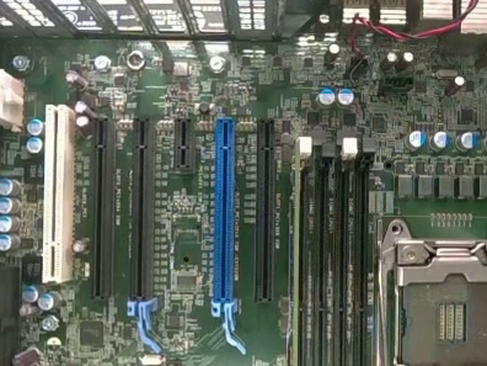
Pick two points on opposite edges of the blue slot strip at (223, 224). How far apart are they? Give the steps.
True span ~ 11.0 cm
Edges: (218, 118), (229, 342)
Span in pixels = sqrt((229 - 218)**2 + (342 - 118)**2) = 224 px
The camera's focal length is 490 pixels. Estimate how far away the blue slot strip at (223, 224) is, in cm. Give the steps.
Depth = focal length * true span / span in pixels = 490 * 11.0 / 224 = 24.1 cm
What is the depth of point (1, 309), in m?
0.229
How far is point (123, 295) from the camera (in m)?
0.248
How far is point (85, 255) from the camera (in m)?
0.247
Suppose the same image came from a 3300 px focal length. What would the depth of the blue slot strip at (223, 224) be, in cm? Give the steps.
Depth = focal length * true span / span in pixels = 3300 * 11.0 / 224 = 162.1 cm
